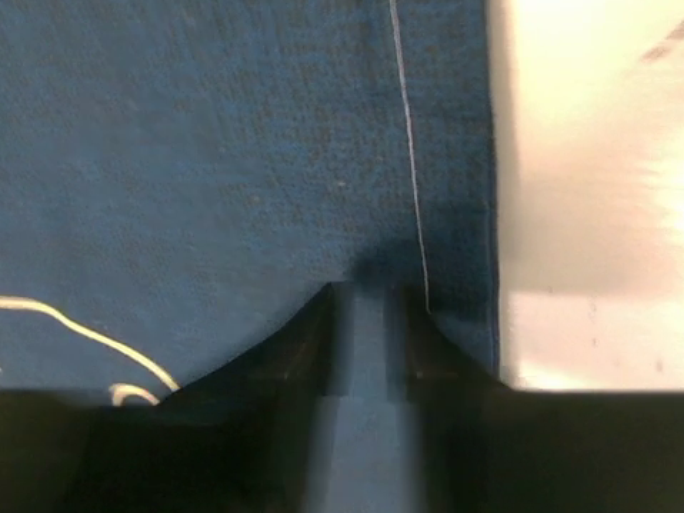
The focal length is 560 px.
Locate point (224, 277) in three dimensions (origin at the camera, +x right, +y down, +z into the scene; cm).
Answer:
(-3.6, 0.6, 18.0)

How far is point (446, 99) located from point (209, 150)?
68 mm

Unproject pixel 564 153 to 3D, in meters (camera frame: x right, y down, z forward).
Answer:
(0.048, -0.022, 0.116)

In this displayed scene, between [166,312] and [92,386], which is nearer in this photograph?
[166,312]

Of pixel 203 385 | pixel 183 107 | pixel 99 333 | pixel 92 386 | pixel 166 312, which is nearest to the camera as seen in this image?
pixel 203 385

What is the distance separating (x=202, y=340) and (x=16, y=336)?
10.5cm

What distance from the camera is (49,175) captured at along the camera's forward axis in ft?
0.606

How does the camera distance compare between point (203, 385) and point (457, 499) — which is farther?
point (203, 385)

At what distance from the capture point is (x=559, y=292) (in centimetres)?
13.5

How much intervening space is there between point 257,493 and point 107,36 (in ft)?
0.413

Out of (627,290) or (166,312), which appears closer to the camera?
(627,290)

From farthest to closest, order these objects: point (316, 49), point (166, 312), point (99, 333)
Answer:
point (99, 333), point (166, 312), point (316, 49)

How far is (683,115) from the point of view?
0.102 metres

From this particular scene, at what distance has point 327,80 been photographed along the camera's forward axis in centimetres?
12.7

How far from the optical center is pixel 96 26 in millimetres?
144

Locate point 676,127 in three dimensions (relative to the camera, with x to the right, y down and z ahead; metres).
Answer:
(0.066, -0.025, 0.104)

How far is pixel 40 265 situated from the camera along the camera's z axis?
0.216m

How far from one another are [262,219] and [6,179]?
98 mm

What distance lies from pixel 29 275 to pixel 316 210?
135mm

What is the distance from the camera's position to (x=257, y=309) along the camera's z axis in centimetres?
18.3

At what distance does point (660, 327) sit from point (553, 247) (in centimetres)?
3.3

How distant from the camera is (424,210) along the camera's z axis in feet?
0.449

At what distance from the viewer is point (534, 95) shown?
0.112 metres
